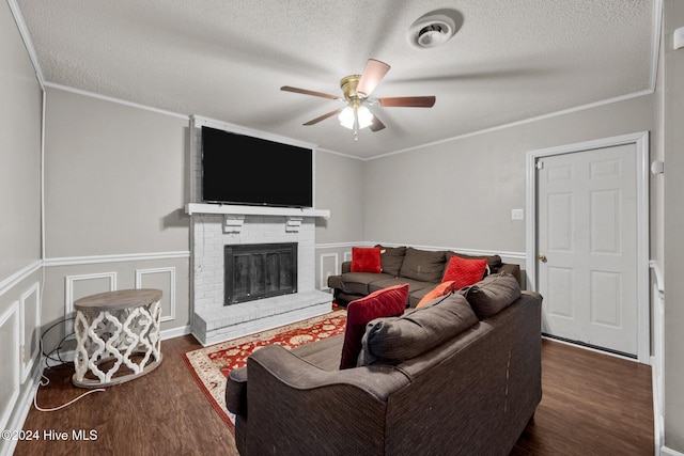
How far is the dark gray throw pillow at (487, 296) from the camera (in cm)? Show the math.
Edges: (470, 306), (517, 281)
True size ≈ 26.7 cm
Size in pixels = √((517 - 470)² + (306 - 281)²) = 53 px
Focal length ≈ 300 px
Distance = focal length · true size / size in pixels = 300 · 26.7 / 53 = 151.1 cm
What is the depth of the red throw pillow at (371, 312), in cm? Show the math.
Edges: (409, 286), (340, 361)
True size ≈ 44.3 cm
Size in pixels = √((409 - 340)² + (361 - 286)²) = 102 px
Distance = focal length · true size / size in pixels = 300 · 44.3 / 102 = 130.3 cm
